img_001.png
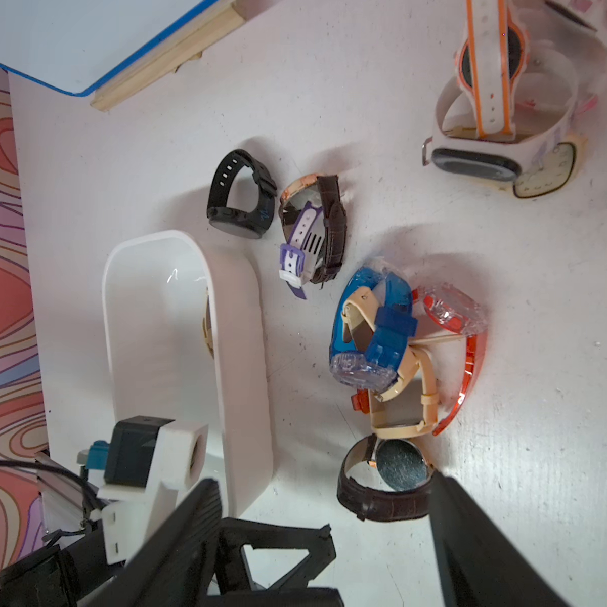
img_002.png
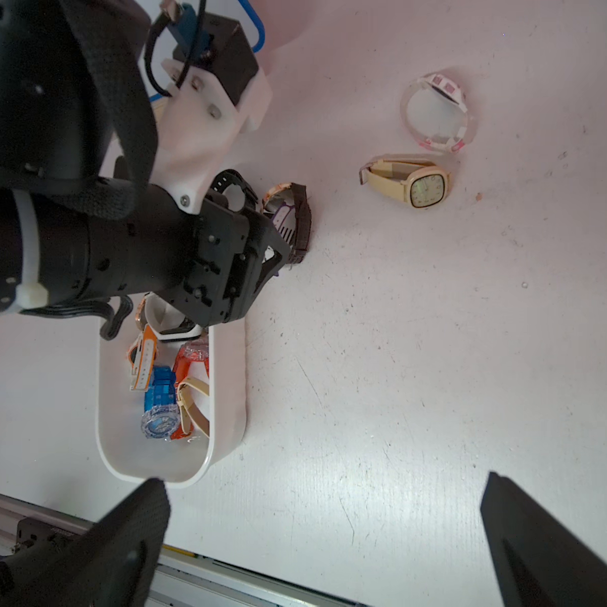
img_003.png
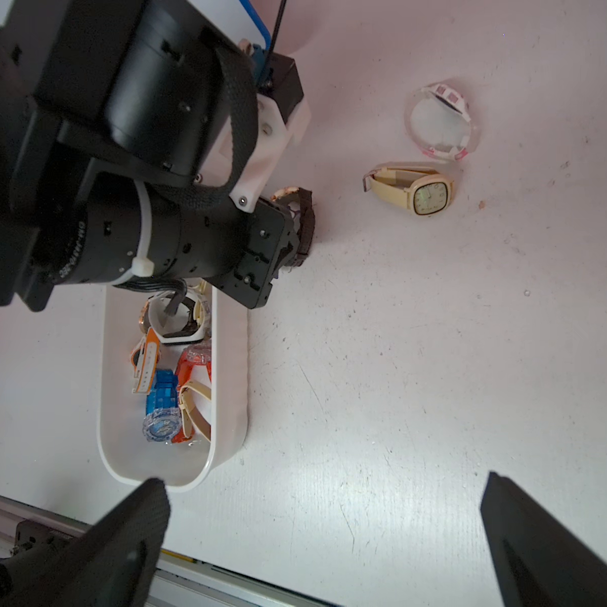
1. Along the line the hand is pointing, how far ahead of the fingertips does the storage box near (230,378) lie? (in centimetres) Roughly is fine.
21
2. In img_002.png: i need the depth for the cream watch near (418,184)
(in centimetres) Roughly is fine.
29
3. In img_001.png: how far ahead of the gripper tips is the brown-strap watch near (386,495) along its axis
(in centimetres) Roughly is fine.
8
